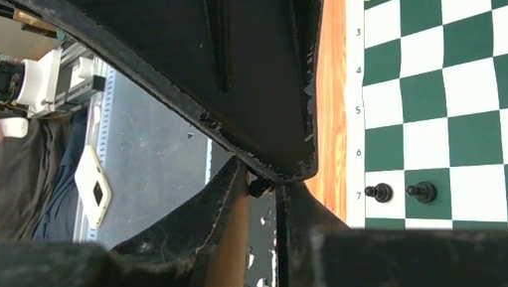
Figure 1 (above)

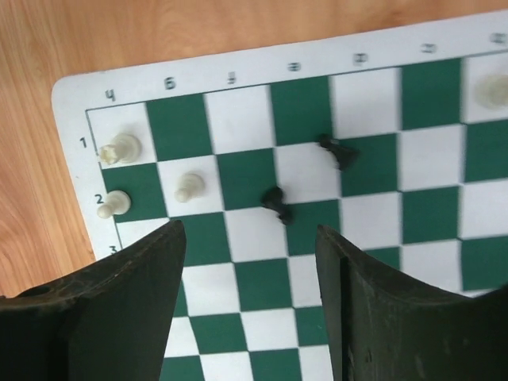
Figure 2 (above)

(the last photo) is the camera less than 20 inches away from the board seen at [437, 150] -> Yes
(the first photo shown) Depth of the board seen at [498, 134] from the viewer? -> 10.9 inches.
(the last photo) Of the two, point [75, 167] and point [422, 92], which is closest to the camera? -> Point [422, 92] is closest.
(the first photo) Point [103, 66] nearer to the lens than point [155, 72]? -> No
